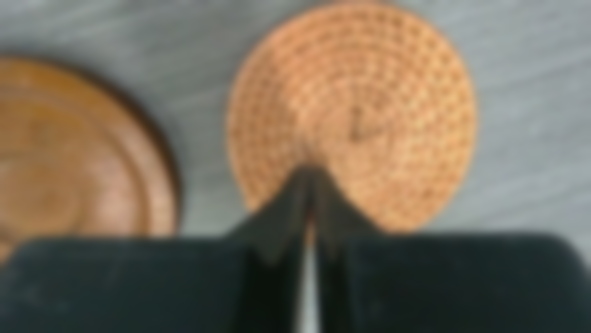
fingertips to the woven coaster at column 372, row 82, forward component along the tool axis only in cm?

2.0

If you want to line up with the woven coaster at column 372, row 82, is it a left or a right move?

right

